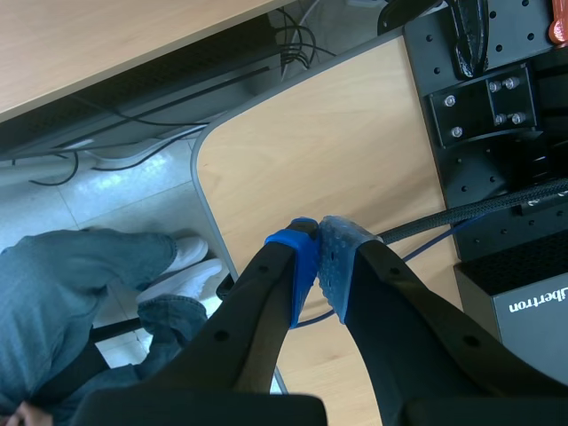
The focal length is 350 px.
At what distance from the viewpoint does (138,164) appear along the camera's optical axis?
1.122 meters

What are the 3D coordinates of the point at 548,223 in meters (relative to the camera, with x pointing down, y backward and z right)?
(0.003, -0.374, 0.282)

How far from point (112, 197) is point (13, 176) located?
0.345 metres

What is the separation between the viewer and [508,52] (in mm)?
331

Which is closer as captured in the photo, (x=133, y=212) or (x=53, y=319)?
(x=53, y=319)

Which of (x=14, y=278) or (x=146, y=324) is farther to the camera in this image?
(x=146, y=324)

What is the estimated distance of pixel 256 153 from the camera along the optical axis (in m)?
0.362

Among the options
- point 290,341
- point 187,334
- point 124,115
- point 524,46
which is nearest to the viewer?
point 524,46

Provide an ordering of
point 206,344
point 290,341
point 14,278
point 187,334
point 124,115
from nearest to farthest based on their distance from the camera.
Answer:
point 206,344
point 290,341
point 124,115
point 14,278
point 187,334

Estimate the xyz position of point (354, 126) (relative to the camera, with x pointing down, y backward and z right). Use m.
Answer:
(-0.096, -0.355, 0.069)

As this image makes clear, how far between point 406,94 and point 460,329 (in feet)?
1.070

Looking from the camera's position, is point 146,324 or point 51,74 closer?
point 51,74

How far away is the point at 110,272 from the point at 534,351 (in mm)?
826

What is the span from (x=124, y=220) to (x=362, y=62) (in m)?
1.043

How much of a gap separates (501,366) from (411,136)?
1.084 ft

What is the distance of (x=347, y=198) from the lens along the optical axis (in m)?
0.374

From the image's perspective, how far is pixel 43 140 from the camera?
0.563 m

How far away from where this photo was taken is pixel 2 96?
35.9cm

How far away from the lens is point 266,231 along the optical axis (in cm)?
38.3

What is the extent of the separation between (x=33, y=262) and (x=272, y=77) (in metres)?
0.571

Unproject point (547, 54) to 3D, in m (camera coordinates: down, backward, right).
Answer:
(-0.149, -0.310, 0.233)

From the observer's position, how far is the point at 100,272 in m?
0.791

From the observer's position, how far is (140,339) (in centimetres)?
126.4
